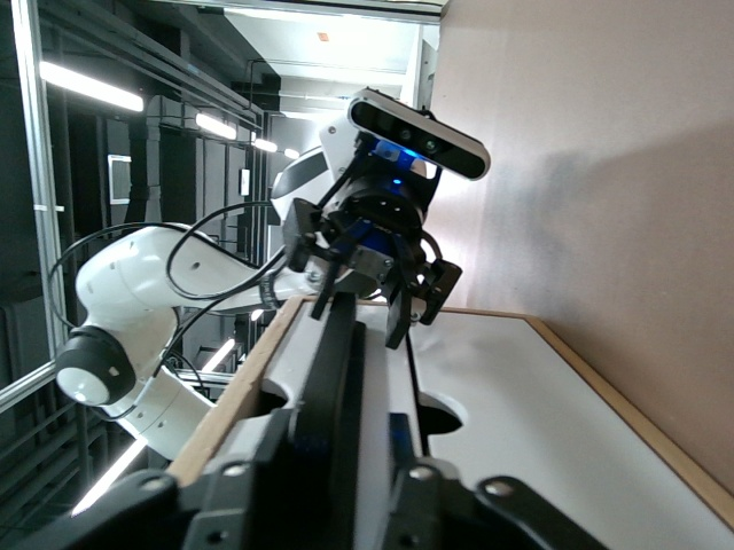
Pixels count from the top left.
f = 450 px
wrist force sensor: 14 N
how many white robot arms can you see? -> just one
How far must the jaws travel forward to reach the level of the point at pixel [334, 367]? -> 30 mm.
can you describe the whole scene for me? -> a white robot arm with a black gripper and a wrist-mounted camera reaches over a white surface with wooden edging. black gripper parts fill the bottom of the view, and a plain beige wall or panel is on the right. behind the arm there's a dark industrial-looking space with metal framing and bright strip lights.
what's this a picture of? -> a white robot arm with a black gripper and a camera on its wrist, seen over a white, wood-edged surface from another gripper's viewpoint.
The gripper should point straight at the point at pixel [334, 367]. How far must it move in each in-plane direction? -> Left 4 mm, then up 17 mm.
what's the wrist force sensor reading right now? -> it's reading 14 N.
